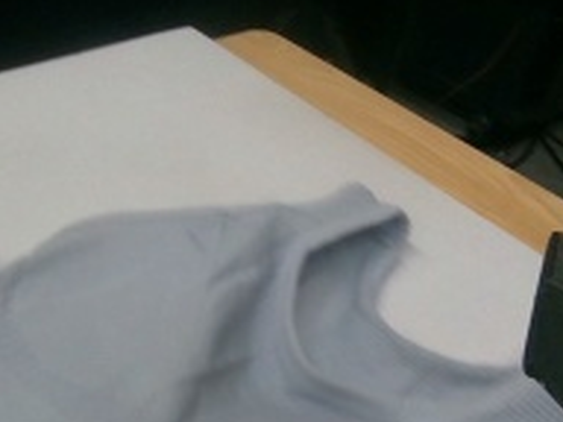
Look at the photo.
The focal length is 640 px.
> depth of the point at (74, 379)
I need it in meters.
0.26 meters from the camera.
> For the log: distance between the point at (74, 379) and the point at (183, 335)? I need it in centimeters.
Roughly 5 centimeters in a straight line.
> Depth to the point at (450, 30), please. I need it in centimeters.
157 centimeters or so.
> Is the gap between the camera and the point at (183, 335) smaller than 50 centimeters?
Yes
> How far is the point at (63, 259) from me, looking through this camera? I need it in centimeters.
I'd estimate 31 centimeters.
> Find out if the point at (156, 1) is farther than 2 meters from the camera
No
